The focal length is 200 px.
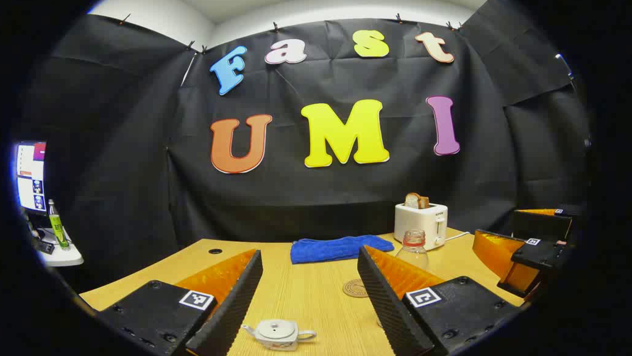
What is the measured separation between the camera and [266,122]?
0.790 meters

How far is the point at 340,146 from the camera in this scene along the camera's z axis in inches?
29.19

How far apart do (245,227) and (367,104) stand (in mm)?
771

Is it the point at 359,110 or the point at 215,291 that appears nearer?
the point at 215,291

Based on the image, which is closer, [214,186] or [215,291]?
[215,291]

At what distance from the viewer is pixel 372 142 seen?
72.8 centimetres

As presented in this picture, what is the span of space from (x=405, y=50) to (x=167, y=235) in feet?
5.304

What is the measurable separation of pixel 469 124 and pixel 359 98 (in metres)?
0.539

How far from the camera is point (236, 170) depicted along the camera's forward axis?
2.532 feet

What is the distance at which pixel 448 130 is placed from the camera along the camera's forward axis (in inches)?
26.32

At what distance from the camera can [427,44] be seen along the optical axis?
72.6 centimetres

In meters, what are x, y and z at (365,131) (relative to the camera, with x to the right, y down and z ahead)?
(0.196, -0.207, 0.734)

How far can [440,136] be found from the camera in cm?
67.3

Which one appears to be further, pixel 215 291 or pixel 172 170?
pixel 172 170

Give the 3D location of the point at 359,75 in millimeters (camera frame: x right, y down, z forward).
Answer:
(203, -534, 769)

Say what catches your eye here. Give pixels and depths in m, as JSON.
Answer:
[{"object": "table", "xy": [314, 301], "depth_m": 0.332}]

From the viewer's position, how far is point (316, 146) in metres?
0.750

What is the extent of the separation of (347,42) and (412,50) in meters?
0.363
